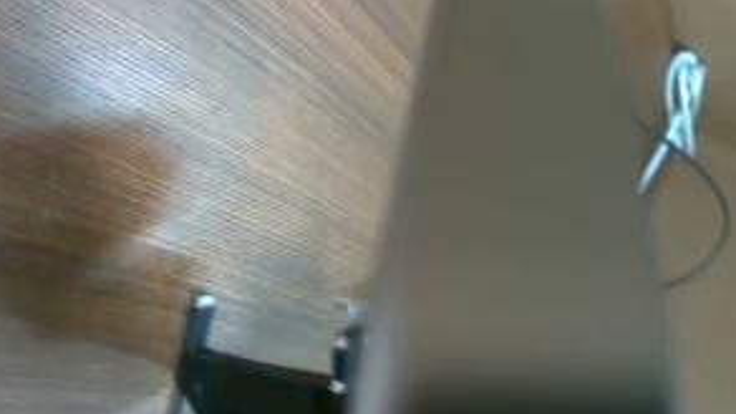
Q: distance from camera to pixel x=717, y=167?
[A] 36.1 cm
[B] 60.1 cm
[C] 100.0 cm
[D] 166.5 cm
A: C
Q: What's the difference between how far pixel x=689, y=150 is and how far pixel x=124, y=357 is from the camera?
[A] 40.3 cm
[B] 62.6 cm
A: B
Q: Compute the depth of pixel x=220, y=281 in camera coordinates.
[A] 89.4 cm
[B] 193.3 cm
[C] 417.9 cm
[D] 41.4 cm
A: D
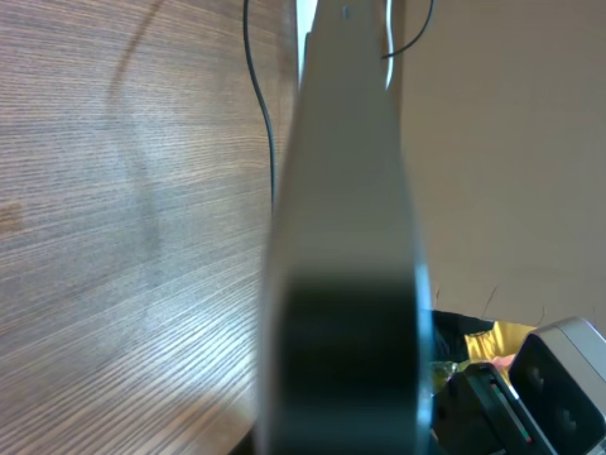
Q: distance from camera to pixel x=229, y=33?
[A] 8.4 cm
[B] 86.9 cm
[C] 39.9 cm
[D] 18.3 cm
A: C
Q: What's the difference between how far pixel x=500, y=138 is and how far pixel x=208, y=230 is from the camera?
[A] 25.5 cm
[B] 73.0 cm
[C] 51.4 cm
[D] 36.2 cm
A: D
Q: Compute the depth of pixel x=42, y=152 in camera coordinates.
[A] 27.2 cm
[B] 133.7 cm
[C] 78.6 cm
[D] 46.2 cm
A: A
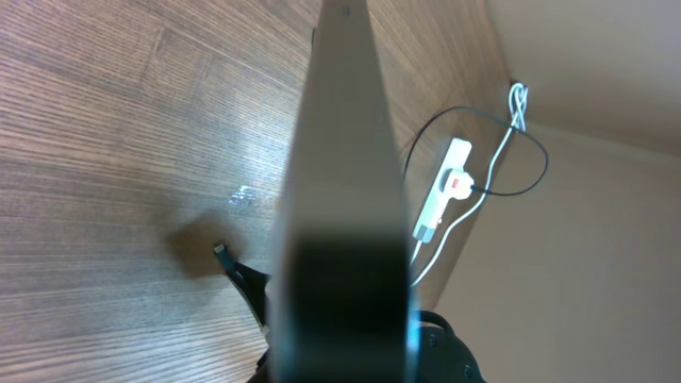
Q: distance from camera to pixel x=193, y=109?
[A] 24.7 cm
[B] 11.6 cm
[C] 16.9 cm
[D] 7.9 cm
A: A
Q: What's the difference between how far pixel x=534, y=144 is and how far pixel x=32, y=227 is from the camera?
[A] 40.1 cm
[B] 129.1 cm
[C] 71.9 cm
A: C
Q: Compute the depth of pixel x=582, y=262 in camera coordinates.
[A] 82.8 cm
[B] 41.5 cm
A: A
